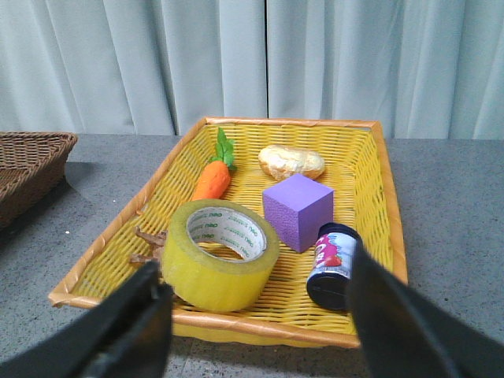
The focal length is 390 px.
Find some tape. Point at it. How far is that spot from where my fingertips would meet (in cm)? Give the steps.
Where the fingertips would meet: pixel (259, 286), depth ≈ 11.7 cm
Tape: pixel (217, 283), depth ≈ 33.6 cm
Forward = object depth − fingertip depth = 33.6 − 11.7 = 21.9 cm
Right of the fingertips ≈ -3.0 cm
Down from the fingertips ≈ 5.8 cm
Total distance = √(forward² + right² + down²) = √(21.9² + (-3.0)² + 5.8²) = 22.9 cm
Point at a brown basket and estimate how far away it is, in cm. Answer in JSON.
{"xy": [37, 173], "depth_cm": 54.3}
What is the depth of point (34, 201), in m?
0.57
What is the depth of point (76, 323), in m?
0.08
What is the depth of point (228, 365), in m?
0.33
